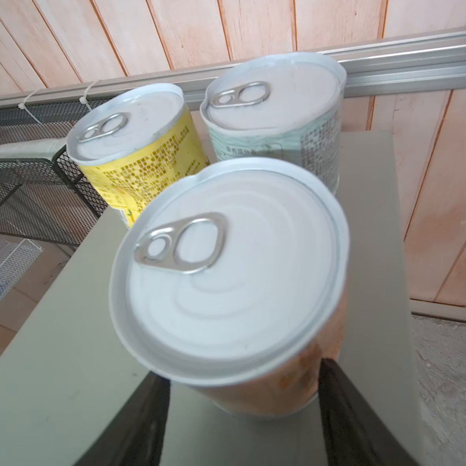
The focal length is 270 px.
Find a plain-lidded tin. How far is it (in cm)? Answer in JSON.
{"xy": [228, 300], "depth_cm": 7.3}
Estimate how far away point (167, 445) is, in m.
0.108
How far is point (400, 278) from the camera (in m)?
0.127
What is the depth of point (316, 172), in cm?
13.6
